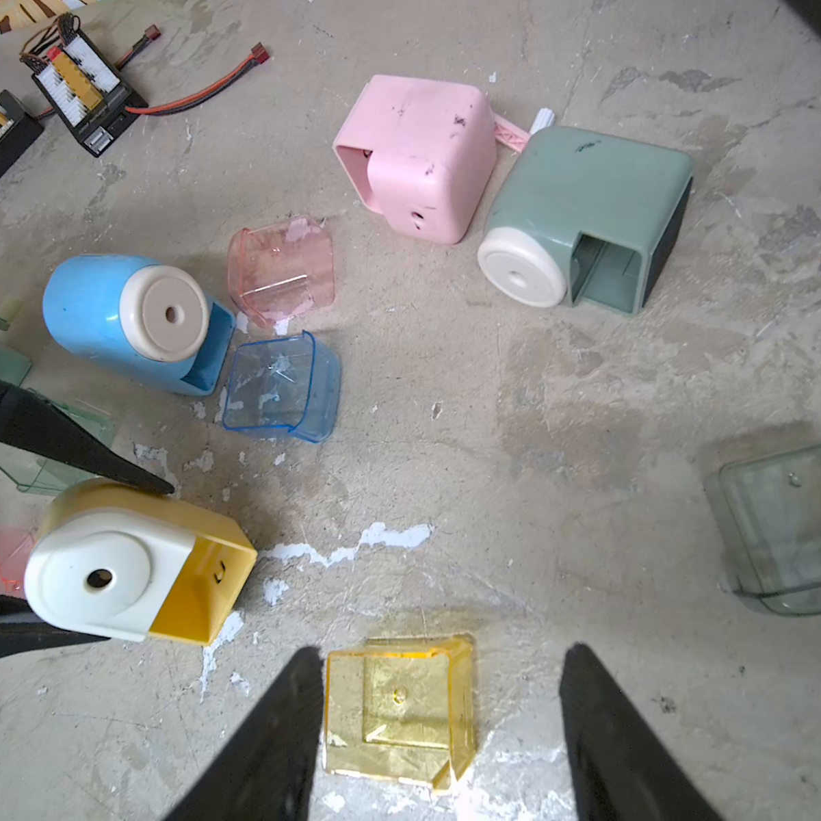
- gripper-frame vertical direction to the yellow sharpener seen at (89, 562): Down.
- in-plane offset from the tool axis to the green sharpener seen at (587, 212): 6.4cm right, 7.0cm up.
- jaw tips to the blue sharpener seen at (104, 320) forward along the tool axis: 16.8cm.
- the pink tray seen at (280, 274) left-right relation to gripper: Left.
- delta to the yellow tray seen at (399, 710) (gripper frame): 1.9cm left, 12.9cm down, 7.4cm forward.
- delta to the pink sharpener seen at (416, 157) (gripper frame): 1.3cm left, 9.0cm up, 20.8cm forward.
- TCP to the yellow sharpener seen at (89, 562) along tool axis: 7.5cm.
